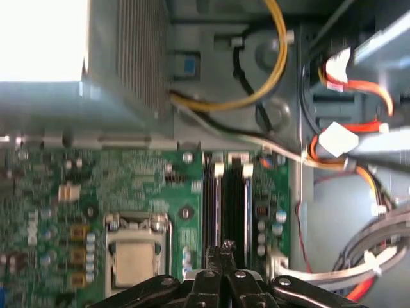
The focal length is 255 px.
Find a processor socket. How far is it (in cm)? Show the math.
Position in the image: (135, 253)
Edges: (106, 254), (171, 254)
Span in pixels = 171 - 106 = 65 px
True span: about 5.0 cm
Depth = focal length * true span / span in pixels = 255 * 5.0 / 65 = 19.6 cm
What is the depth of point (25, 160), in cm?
20.4
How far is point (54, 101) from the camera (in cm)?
8.4
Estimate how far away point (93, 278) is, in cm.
19.6
